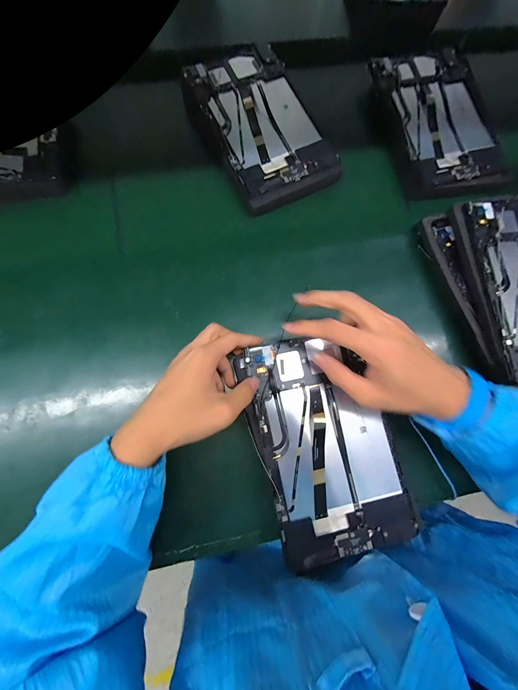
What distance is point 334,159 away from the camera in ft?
1.211

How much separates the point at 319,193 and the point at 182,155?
211mm

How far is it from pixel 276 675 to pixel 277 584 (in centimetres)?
8.5

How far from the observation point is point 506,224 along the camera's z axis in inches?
13.12

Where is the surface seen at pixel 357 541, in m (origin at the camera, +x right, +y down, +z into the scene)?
(0.106, 0.211, 0.272)

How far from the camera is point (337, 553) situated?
0.879 feet

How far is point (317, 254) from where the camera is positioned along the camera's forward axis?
0.356 metres

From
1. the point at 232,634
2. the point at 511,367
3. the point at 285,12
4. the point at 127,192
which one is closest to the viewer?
the point at 232,634

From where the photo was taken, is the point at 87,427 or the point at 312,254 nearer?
the point at 87,427

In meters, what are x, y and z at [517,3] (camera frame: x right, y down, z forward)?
(0.647, -0.854, 0.635)

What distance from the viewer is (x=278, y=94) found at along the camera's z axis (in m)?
0.387

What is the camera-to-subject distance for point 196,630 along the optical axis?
218 millimetres

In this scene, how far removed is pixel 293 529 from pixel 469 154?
569 mm

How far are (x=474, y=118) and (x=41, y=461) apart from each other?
30.10 inches

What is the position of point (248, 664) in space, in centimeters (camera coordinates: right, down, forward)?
(-0.7, 21.8, 17.3)

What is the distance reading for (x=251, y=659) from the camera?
0.581ft

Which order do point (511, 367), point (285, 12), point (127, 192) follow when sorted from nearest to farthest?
1. point (511, 367)
2. point (127, 192)
3. point (285, 12)

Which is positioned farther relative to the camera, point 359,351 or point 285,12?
point 285,12

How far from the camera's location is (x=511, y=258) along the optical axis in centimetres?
32.8

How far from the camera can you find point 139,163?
378 millimetres

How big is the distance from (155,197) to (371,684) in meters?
0.524

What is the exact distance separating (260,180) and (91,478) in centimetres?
39.6

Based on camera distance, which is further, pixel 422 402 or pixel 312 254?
pixel 312 254
